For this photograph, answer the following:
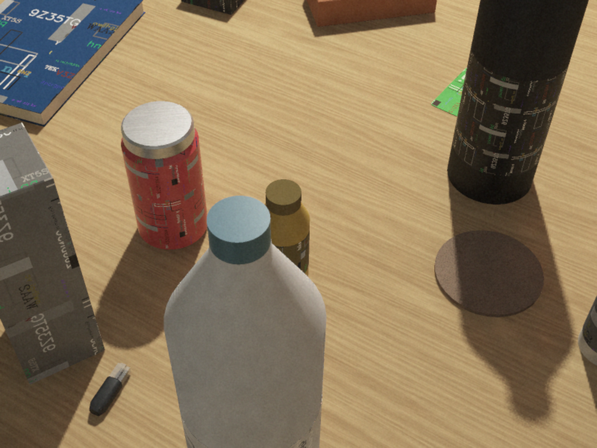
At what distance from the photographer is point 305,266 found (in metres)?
0.735

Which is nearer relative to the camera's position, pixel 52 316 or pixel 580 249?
pixel 52 316

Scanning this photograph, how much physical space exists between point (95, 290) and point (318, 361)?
36.3 centimetres

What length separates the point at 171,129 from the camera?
694 millimetres

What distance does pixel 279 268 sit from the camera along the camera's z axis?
0.406 metres

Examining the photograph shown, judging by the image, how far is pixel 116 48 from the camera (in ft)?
3.256

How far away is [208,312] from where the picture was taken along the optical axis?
40.4 cm

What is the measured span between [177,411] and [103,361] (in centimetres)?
8.3

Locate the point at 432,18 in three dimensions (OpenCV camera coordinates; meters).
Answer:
(0.171, -0.262, 1.041)

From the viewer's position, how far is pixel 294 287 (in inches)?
16.36

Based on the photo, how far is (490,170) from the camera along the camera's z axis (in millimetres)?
789

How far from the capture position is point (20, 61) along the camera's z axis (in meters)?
0.942

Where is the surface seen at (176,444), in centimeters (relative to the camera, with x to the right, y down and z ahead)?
(-9.6, 17.4, 64.4)

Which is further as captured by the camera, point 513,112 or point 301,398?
point 513,112

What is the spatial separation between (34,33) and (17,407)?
49.8 centimetres

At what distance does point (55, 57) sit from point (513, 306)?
0.586 meters

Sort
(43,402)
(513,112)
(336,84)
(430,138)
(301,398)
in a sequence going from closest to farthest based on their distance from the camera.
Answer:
(301,398) → (43,402) → (513,112) → (430,138) → (336,84)
